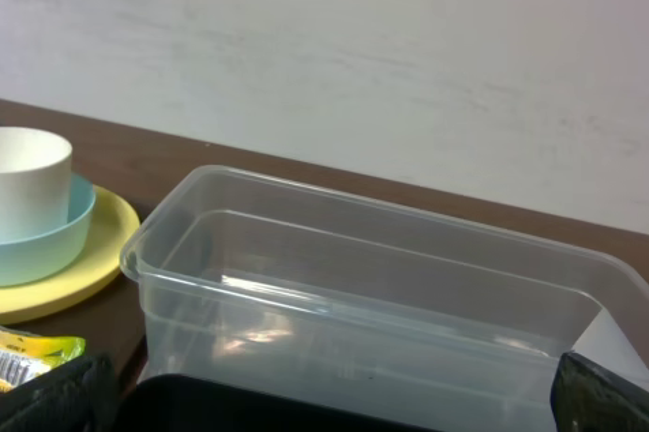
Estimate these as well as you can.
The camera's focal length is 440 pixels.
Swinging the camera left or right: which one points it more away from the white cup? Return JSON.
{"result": "right"}
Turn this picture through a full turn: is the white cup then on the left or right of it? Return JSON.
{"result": "left"}
